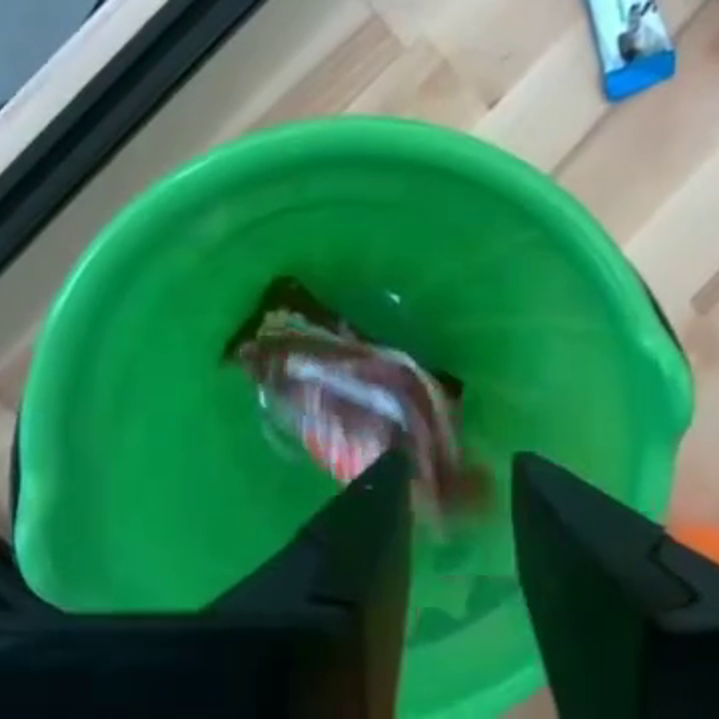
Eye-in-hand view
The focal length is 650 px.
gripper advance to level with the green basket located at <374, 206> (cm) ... 10.5
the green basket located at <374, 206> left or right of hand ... left
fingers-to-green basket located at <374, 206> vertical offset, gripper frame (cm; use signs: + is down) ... -3.4
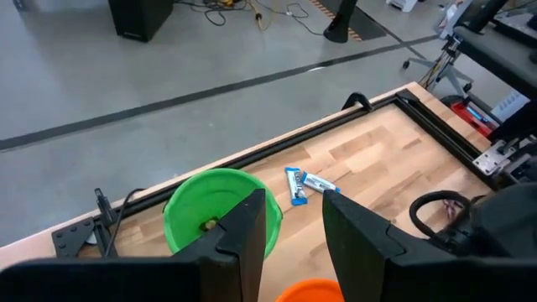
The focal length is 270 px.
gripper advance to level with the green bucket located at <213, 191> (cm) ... 32.0
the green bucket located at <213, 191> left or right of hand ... left
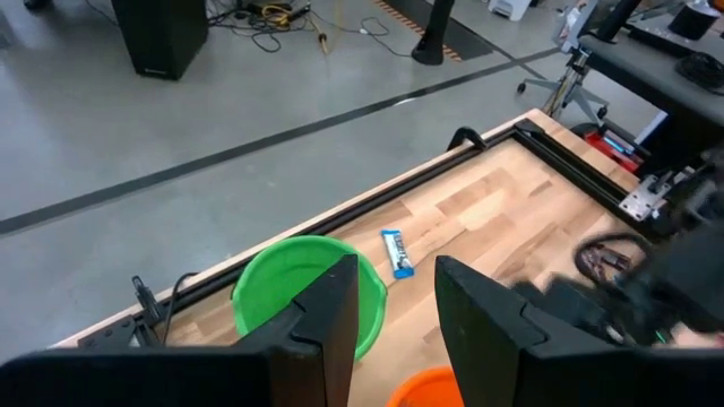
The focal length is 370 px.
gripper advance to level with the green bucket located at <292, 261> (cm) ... 32.2
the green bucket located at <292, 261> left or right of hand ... left
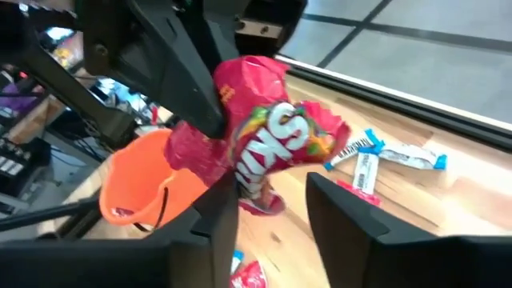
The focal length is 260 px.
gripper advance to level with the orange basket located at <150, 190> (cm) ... 33.7
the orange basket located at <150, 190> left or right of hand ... left
